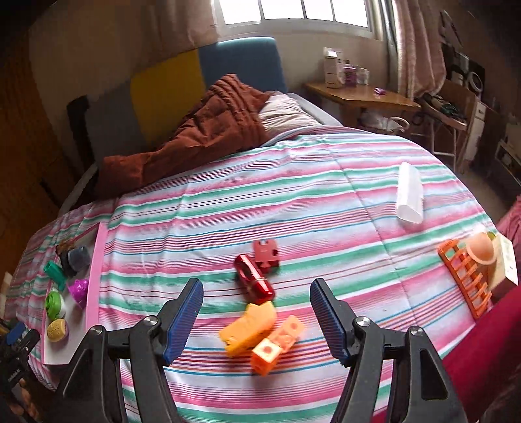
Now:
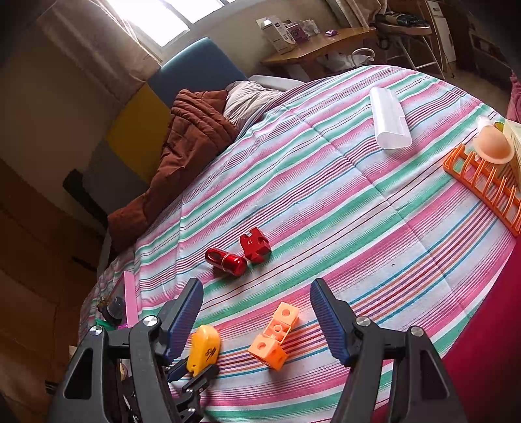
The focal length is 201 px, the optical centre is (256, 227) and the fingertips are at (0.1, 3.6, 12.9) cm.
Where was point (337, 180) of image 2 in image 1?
[354, 226]
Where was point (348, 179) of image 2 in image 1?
[363, 229]
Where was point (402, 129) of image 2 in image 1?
[419, 208]
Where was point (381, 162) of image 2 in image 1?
[392, 227]
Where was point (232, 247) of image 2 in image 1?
[238, 246]
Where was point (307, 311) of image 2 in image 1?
[306, 329]
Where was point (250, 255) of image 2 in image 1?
[260, 263]
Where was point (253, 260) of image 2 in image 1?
[263, 268]
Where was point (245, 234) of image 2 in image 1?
[258, 240]
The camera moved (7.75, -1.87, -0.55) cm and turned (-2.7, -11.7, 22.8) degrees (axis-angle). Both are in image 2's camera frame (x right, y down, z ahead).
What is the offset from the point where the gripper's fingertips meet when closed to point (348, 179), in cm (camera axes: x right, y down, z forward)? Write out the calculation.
In image 1: (363, 229)
Lens distortion: too large to triangulate
Estimated depth ≈ 23.6 cm
Right of the camera ≈ 12.0 cm
Down from the camera ≈ -6.2 cm
Offset = (right, down, depth) - fingertips = (12.0, -6.2, 23.6) - (0.1, 3.6, 12.9) = (11.9, -9.8, 10.7) cm
Between the fingers? no
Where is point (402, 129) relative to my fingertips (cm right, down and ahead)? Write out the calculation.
In image 1: (419, 208)
Lens distortion: too large to triangulate
Estimated depth ≈ 19.0 cm
Right of the camera ≈ 19.6 cm
Down from the camera ≈ -13.2 cm
Offset = (right, down, depth) - fingertips = (19.6, -13.2, 19.0) - (0.1, 3.6, 12.9) = (19.5, -16.8, 6.1) cm
Between the fingers? no
